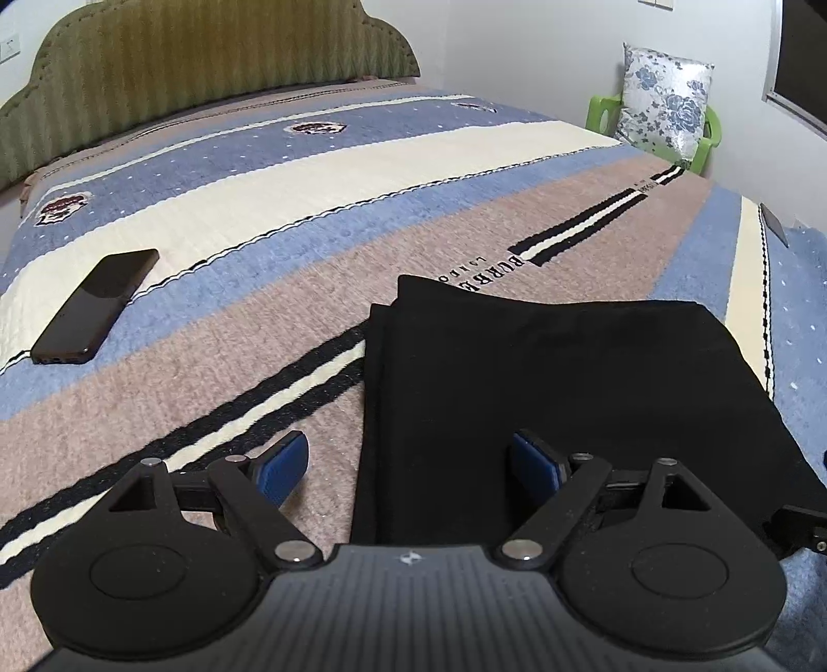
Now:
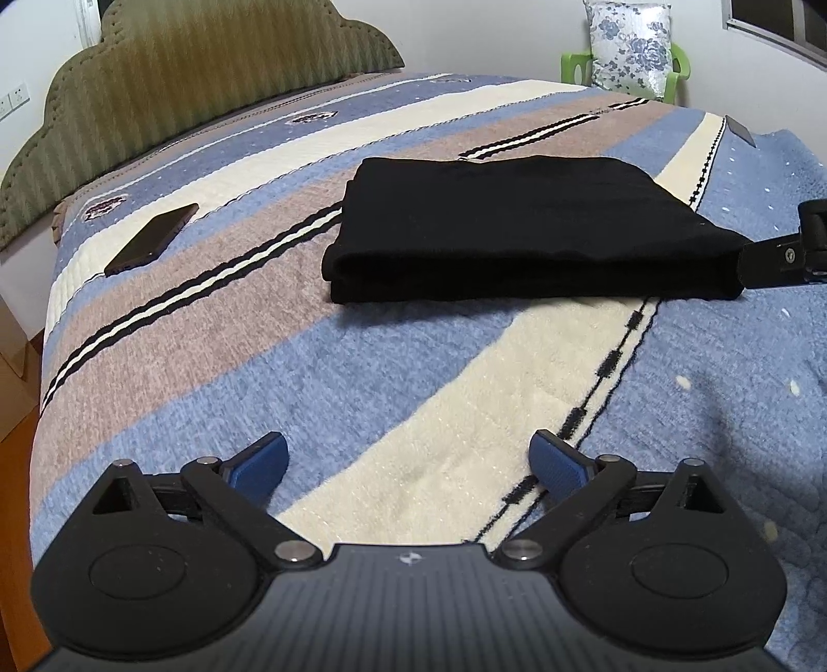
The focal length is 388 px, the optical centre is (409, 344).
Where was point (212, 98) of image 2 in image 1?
[211, 80]
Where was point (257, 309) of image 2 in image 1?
hidden
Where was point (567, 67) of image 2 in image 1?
[595, 111]
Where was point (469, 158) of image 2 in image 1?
[523, 260]
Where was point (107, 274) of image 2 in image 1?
[34, 361]
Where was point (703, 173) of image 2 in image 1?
[765, 312]
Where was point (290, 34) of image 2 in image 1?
[307, 22]
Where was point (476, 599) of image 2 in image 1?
on the gripper
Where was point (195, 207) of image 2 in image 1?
[154, 257]
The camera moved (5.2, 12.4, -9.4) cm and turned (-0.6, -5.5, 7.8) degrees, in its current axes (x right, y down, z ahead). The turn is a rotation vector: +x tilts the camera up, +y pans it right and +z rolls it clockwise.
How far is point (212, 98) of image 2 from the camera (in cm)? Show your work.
Match in image 1: (211, 80)
Lens distortion: too large to triangulate
Estimated depth ≈ 122.4 cm
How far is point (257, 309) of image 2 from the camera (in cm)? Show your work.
Match in image 1: hidden, so can't triangulate
Estimated depth ≈ 22.8 cm
